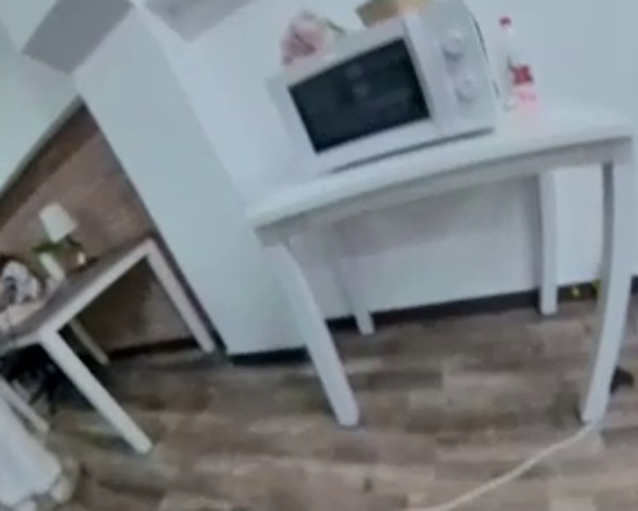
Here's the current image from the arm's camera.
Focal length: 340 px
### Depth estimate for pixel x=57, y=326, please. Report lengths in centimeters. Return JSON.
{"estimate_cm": 98.7}

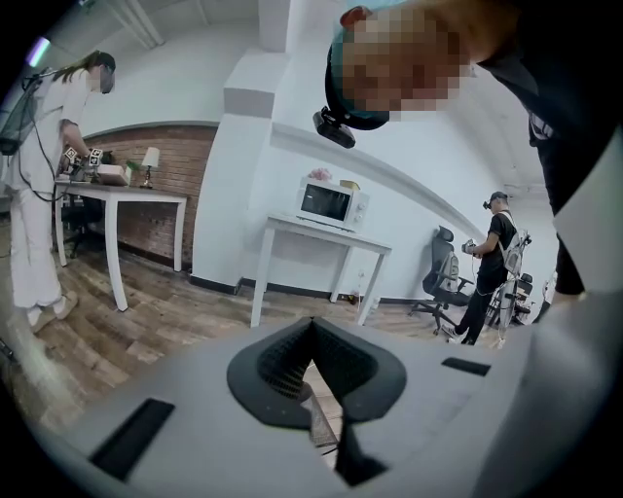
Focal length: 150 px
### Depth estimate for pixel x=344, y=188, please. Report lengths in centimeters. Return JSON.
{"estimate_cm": 83.3}

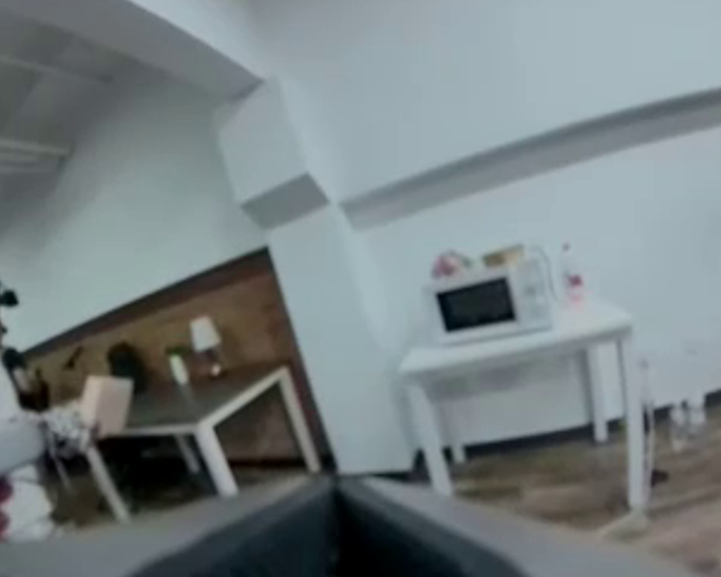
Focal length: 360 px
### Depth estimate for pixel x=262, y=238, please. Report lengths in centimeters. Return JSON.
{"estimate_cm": 194.6}

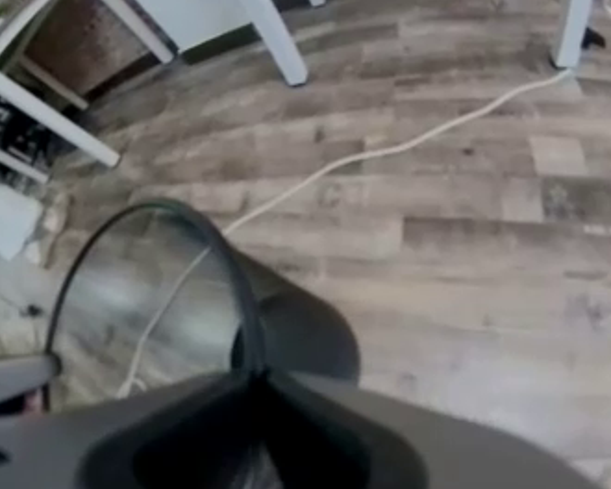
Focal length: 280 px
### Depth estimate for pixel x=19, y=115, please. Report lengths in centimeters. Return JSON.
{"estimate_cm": 140.6}

